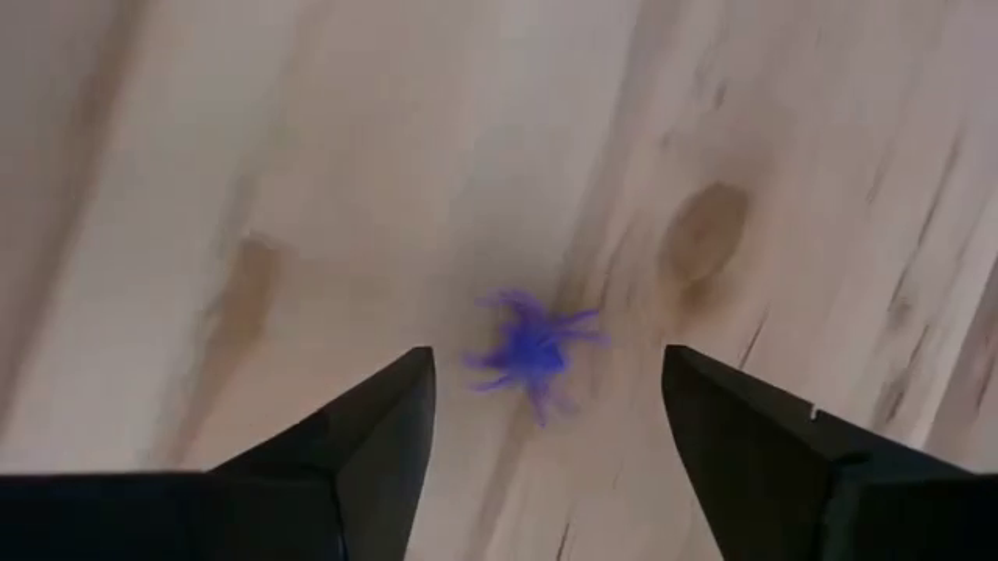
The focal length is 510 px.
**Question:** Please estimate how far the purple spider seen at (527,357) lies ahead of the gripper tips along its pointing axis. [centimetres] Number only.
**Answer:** 1.6

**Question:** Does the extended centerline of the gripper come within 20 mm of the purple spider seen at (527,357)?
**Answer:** yep

